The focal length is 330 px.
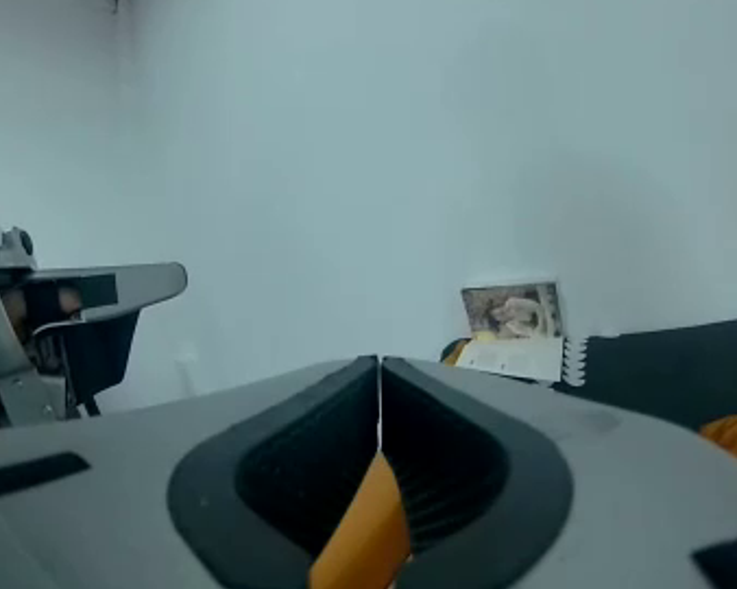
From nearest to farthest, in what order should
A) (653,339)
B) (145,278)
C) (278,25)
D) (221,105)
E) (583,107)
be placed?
(145,278) < (583,107) < (653,339) < (278,25) < (221,105)

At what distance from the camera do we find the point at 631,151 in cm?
48.5

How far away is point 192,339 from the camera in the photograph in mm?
1762

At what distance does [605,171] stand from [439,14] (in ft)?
1.667

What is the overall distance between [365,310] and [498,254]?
43.3cm

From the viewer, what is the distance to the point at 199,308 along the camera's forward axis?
63.23 inches

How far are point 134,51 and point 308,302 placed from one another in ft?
6.079

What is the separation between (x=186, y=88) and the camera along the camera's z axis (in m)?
1.159

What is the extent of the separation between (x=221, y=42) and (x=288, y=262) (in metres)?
0.897

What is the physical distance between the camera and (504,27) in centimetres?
50.7

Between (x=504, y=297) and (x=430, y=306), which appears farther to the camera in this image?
(x=430, y=306)

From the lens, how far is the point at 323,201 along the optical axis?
36.89 inches

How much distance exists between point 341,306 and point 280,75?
30.02 inches

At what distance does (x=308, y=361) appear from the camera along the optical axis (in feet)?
4.049

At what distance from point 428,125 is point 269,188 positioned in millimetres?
602

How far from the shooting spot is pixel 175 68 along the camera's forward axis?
1166mm

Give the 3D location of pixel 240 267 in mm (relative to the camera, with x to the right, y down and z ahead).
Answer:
(-511, -96, 1284)

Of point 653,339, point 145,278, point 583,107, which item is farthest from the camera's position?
point 653,339

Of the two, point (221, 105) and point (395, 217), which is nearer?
point (395, 217)

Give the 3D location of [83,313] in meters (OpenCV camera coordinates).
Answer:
(-0.201, 0.024, 0.199)

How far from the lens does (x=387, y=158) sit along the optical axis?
0.774 metres

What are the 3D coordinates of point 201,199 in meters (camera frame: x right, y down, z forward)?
(-0.733, -0.385, 1.309)

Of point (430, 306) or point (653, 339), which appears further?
point (430, 306)
